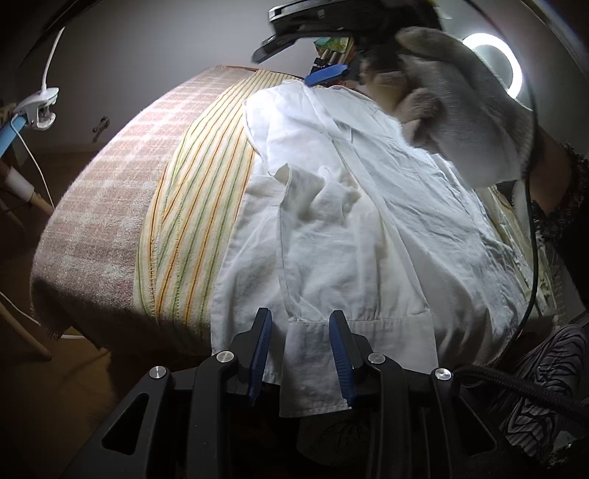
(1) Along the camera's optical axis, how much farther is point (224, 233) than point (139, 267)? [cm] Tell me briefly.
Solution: By about 2.9 cm.
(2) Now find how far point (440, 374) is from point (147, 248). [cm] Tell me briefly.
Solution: Straight line: 17.0 cm.
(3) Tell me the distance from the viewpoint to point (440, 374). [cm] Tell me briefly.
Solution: 6.0 cm from the camera.
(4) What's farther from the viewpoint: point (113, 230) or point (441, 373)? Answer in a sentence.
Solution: Point (113, 230) is deeper.
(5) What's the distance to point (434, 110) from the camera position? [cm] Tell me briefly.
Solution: Looks like 10.1 cm.
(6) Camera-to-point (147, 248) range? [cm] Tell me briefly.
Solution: Estimated at 12.6 cm.
